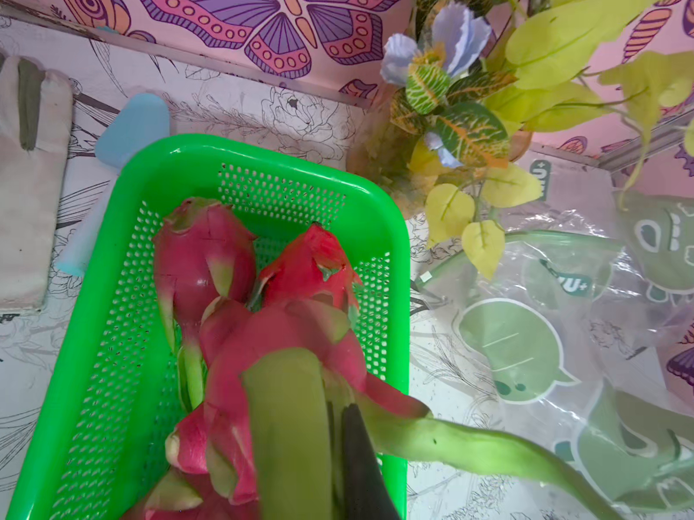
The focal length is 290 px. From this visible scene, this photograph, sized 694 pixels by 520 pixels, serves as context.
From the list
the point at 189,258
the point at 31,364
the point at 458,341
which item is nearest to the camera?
the point at 189,258

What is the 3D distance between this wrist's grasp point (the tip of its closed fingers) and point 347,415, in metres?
0.011

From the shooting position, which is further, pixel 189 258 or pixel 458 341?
pixel 458 341

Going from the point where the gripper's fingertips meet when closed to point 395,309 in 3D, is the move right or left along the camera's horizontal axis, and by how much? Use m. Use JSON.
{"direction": "right", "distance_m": 0.050}

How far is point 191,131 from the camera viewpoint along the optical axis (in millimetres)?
353

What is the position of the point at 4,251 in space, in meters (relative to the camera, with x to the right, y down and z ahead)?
(-0.320, -0.008, 0.262)

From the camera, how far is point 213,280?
0.237m

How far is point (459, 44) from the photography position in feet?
0.569

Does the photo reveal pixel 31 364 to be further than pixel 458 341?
No

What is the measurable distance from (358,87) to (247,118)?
18.5cm

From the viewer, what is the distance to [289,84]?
1.392 ft

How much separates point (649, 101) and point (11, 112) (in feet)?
1.813

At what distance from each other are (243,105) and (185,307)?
0.899ft

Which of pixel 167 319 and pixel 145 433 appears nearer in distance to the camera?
pixel 167 319

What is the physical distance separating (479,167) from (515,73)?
0.341ft

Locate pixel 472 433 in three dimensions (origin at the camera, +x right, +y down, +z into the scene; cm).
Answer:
(4.5, 5.8, 10.7)

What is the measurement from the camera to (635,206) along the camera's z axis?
1.410ft

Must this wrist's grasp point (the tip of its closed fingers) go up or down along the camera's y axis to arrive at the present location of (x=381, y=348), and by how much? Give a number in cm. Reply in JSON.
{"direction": "down", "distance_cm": 3.4}

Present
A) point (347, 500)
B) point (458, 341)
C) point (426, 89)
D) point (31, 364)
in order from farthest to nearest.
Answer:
1. point (458, 341)
2. point (31, 364)
3. point (426, 89)
4. point (347, 500)

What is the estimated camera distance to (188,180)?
267 mm

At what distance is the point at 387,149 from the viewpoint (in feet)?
1.085

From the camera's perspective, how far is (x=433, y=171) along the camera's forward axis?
1.007 ft

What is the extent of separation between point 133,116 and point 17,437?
12.06 inches

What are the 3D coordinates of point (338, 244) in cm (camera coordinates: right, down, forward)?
(-0.9, -1.4, 28.4)

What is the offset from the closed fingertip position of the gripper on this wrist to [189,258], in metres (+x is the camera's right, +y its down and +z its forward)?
(-0.127, -0.050, 0.139)

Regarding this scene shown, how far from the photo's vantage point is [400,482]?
0.251 metres

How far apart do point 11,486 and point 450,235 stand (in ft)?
1.379
